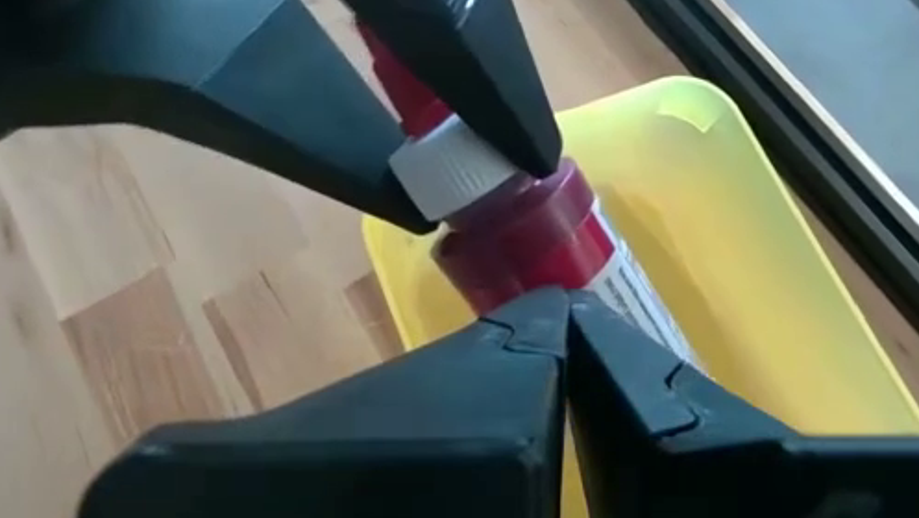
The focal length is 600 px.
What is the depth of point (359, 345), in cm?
22.3
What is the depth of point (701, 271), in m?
0.235
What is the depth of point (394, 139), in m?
0.126
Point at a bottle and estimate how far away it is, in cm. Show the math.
Pixel: (531, 237)
Endpoints: (433, 257), (577, 167)
Span in the image = sqrt((577 - 433)**2 + (257 - 167)**2) = 170 px
Real span ~ 3.4 cm
Depth = focal length * real span / span in the image = 600 * 3.4 / 170 = 12.0 cm
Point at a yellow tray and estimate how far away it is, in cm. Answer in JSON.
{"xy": [659, 141], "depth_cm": 21.8}
